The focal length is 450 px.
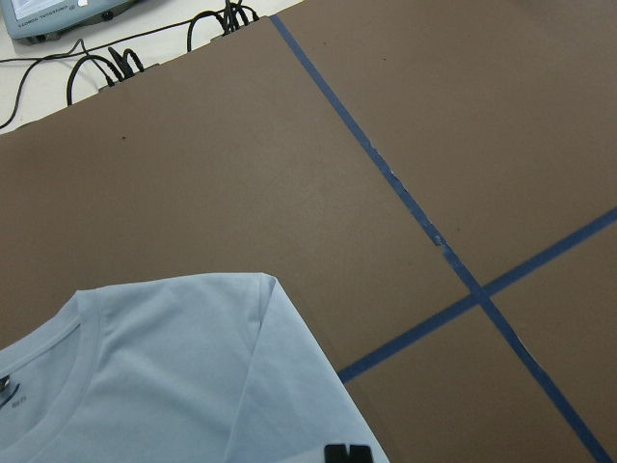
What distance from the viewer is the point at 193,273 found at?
0.40 metres

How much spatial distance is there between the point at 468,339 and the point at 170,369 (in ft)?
0.79

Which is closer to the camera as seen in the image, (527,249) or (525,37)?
(527,249)

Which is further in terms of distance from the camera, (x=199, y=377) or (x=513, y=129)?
(x=513, y=129)

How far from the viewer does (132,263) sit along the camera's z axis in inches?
16.13

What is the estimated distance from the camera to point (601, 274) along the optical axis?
366mm

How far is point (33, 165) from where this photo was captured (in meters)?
0.47

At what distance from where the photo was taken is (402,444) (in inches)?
12.78

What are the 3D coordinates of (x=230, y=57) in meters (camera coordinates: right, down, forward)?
(-0.091, -0.200, 0.515)

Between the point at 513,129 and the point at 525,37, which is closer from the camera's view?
the point at 513,129

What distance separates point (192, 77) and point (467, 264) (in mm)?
359

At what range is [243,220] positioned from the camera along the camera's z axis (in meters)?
0.42

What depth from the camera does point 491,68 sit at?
474mm

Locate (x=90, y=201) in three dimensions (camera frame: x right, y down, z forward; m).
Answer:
(-0.219, -0.029, 0.445)

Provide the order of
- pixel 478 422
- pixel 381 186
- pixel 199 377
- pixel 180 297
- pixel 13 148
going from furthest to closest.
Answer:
pixel 13 148 → pixel 381 186 → pixel 180 297 → pixel 199 377 → pixel 478 422

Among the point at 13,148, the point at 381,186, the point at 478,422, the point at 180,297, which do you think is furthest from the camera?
the point at 13,148

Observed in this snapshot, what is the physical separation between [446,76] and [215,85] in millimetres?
252

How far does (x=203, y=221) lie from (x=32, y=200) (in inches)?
7.29

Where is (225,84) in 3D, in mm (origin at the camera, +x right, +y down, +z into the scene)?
(-95, -163, 498)

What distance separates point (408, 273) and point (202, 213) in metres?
0.20

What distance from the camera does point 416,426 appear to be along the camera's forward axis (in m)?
0.33

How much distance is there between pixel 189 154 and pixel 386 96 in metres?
0.21

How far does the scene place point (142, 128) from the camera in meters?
0.48
